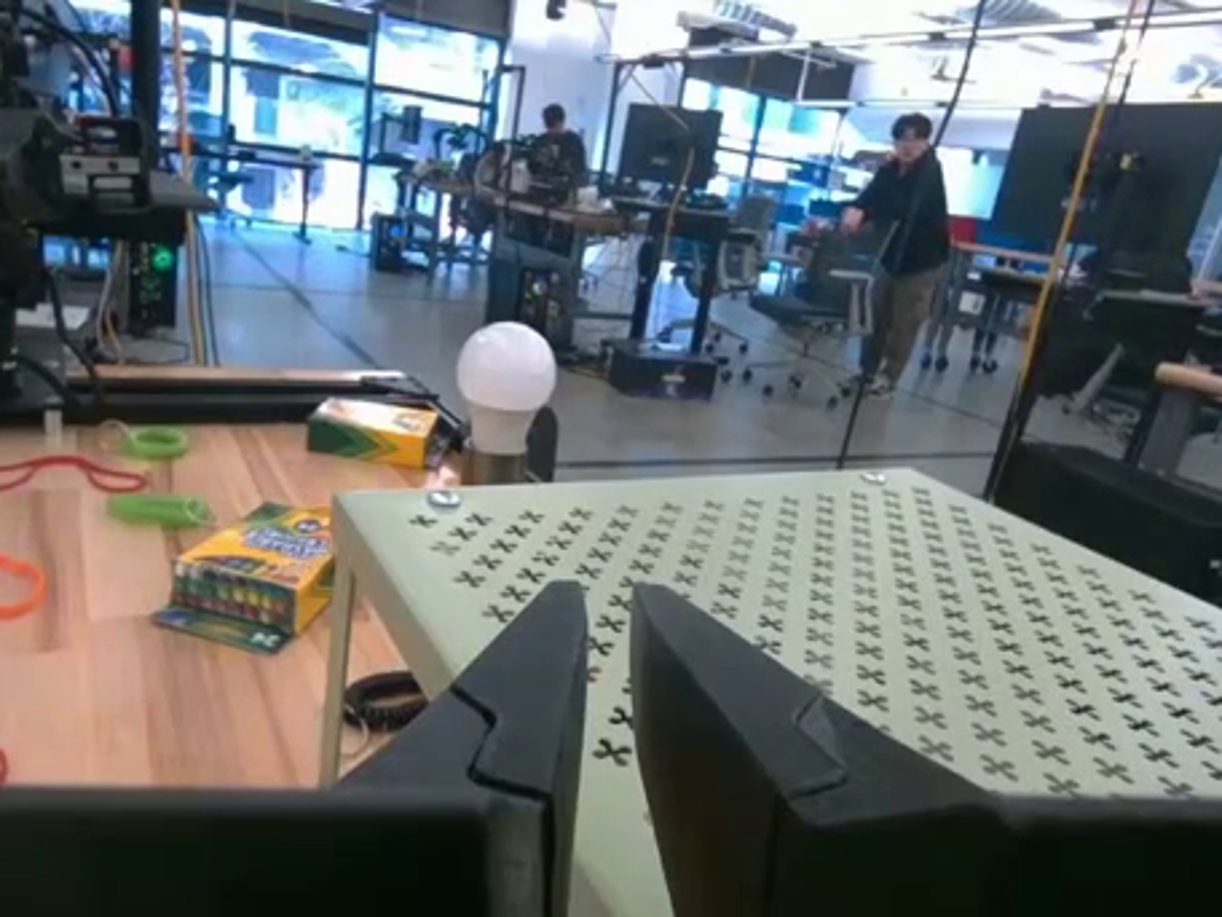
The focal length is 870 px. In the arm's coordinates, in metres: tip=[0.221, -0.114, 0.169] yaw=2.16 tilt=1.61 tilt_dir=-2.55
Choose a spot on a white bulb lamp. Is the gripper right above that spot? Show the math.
White bulb lamp: pixel (507, 368)
Spot straight below the gripper: (567, 875)
Error right in the image ≈ -0.020 m
Error up in the image ≈ 0.396 m
Image right, in the arm's axes = (cos(yaw), sin(yaw)) = (cos(2.16), sin(2.16)) = (-0.556, 0.831)
Image up, in the arm's axes = (-sin(yaw), cos(yaw)) = (-0.831, -0.556)
Move = error right × image right + error up × image up = -0.020 × (-0.556, 0.831) + 0.396 × (-0.831, -0.556) = (-0.318, -0.237) m
Target = tip + move = (0.221, -0.114) + (-0.318, -0.237) = (-0.097, -0.351) m
Length of the move = √((-0.318)² + (-0.237)²) = 0.397 m
Lined up (within 0.02 m)? 0.397 ≥ 0.02, so no
